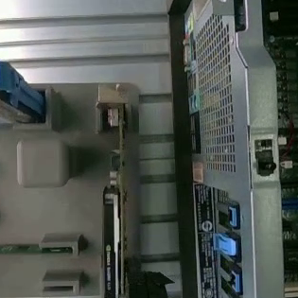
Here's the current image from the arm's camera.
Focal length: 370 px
Of the holder at (x=15, y=269) and the gpu at (x=122, y=174), which one is farther from the camera?
=> the holder
Is the gap between the camera and the case wall at (x=215, y=90) smaller than 60 centimetres?
=> yes
Estimate depth: the spot at (x=266, y=125). No need to be exact.
=> 21 centimetres
Which is farther away in this picture, the spot at (x=258, y=218) or the spot at (x=128, y=267)?
=> the spot at (x=128, y=267)
Which is closer to the camera if you compare the spot at (x=54, y=82) and the spot at (x=18, y=78)?
=> the spot at (x=18, y=78)
I want to know how far the spot at (x=84, y=268) is from the camera. No need to be exact.
=> 36 centimetres
distance from the gpu at (x=122, y=174) to the holder at (x=15, y=269)? No need to be exact.
=> 16 centimetres
How far apart are the spot at (x=18, y=78) and the case wall at (x=215, y=90) in real space, point to point? No need to be exact.
=> 14 centimetres
